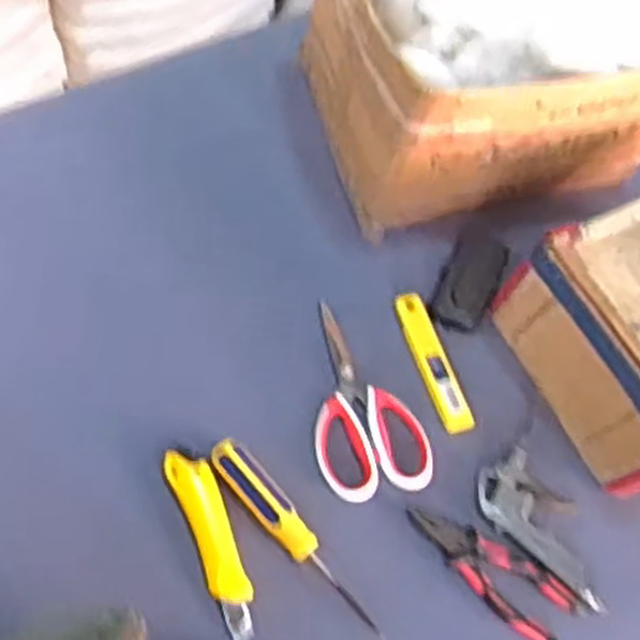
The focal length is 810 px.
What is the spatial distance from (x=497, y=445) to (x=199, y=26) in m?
1.11

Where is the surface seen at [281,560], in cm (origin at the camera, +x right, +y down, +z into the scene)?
(-3.5, 20.3, 67.5)

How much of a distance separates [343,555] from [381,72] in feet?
1.38

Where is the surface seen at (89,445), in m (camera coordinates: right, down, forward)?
(-0.212, 0.116, 0.713)

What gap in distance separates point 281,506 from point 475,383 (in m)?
0.23

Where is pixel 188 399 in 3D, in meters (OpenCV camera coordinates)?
(-0.125, 0.075, 0.741)

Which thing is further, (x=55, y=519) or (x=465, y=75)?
(x=465, y=75)

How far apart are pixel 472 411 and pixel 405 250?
0.18 metres

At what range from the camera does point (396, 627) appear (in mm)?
679

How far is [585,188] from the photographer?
0.94 meters

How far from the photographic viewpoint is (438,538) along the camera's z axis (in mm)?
723

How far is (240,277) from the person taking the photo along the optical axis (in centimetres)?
80.5

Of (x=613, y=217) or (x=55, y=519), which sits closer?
(x=55, y=519)

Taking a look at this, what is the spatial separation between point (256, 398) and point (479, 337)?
0.758 ft

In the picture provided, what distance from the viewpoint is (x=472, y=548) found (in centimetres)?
72.4

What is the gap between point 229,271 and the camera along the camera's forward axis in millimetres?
810

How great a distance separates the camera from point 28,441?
0.71 m

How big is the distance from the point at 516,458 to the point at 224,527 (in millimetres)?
276

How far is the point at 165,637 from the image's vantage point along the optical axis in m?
0.65

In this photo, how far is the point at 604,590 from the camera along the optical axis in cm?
75.2
